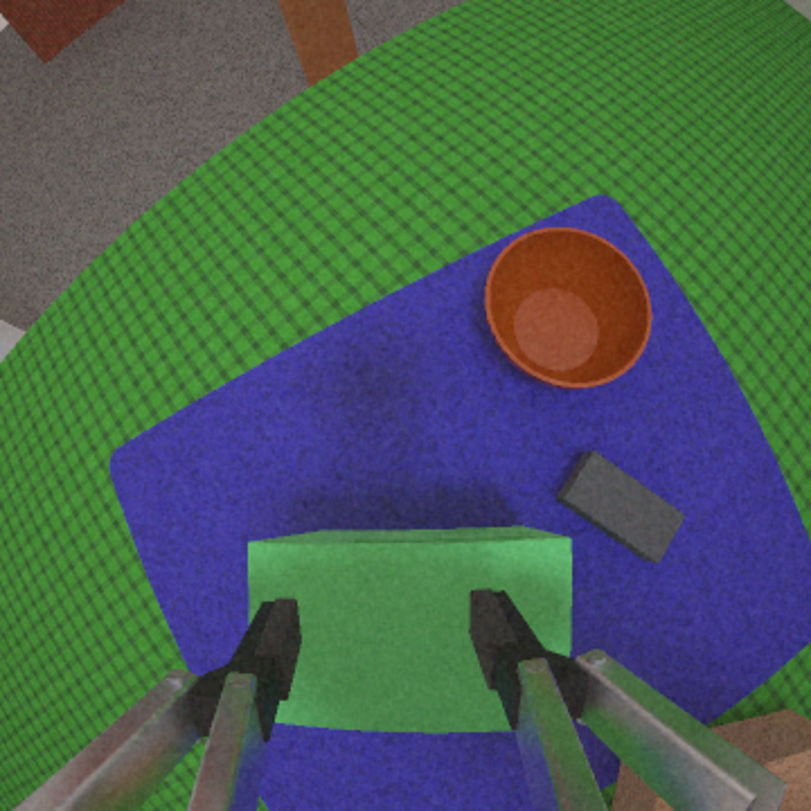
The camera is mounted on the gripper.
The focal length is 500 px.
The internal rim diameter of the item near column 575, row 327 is 9.0 cm.
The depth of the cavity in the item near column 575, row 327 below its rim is 4.1 cm.
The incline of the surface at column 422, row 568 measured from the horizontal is 0°.
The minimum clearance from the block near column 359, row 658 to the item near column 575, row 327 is 7.3 cm.
